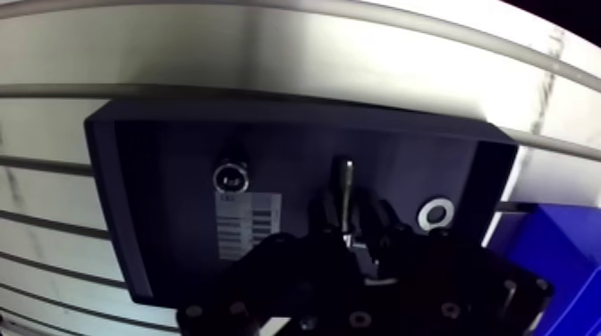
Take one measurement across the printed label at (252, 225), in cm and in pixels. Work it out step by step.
Physical size ≈ 3.6 cm
Opposite edges: (216, 225), (280, 225)
Apparent size = 280 - 216 = 64 px
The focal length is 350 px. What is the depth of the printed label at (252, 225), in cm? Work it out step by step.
Depth = focal length * physical size / apparent size = 350 * 3.6 / 64 = 19.7 cm
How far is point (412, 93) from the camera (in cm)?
16.2
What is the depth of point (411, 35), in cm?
14.8
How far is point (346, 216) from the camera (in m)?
0.173
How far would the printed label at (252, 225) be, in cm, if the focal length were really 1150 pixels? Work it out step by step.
Depth = focal length * physical size / apparent size = 1150 * 3.6 / 64 = 64.7 cm
